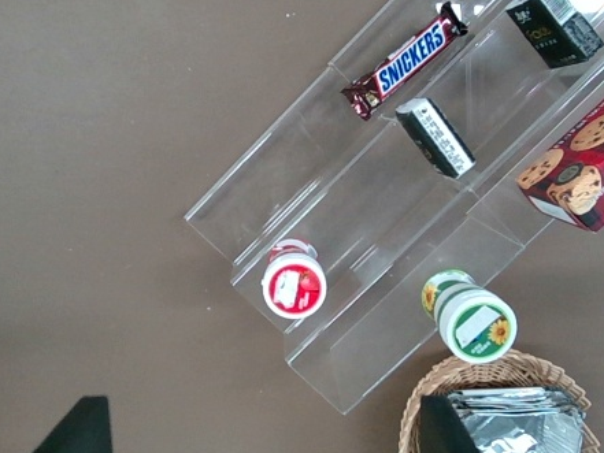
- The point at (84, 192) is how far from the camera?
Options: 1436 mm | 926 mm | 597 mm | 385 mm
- 597 mm
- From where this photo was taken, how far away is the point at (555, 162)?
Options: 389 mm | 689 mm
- 389 mm
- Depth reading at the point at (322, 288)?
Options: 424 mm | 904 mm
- 424 mm
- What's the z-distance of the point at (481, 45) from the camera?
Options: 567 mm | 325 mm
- 567 mm
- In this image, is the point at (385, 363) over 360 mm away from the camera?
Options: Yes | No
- Yes
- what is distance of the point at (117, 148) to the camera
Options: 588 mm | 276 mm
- 588 mm
